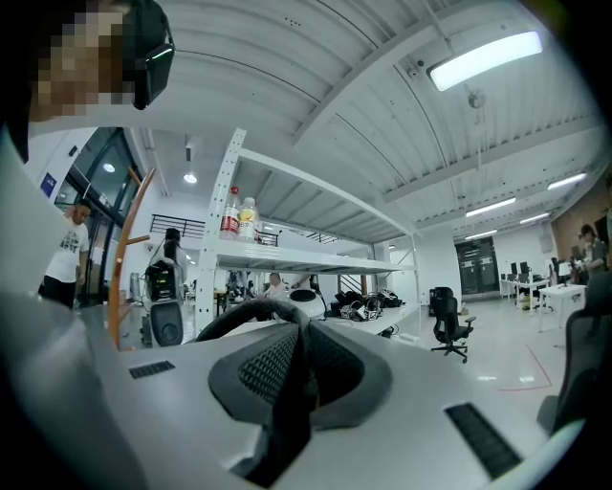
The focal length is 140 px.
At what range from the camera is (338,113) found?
106.1 centimetres

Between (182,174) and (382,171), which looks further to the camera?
(182,174)

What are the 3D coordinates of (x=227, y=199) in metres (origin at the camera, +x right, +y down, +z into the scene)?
(-0.284, -0.168, 0.462)

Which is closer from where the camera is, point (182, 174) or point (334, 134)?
point (334, 134)

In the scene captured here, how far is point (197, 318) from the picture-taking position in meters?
0.326

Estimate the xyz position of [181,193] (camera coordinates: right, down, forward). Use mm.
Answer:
(-4802, -2020, 4300)

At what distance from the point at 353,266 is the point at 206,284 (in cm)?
66.1

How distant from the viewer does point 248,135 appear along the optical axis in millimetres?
1243

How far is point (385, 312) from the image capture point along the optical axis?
3.501ft

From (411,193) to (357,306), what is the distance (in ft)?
7.202

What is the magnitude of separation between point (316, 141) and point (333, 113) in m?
0.458

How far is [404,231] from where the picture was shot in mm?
1348

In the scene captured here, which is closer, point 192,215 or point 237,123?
point 237,123

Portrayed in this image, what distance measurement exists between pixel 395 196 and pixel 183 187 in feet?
21.100

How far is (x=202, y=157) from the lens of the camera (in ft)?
10.175

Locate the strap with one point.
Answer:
(245, 310)

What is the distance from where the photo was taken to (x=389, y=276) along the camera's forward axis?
5.713 ft

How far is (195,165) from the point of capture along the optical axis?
330.2 cm
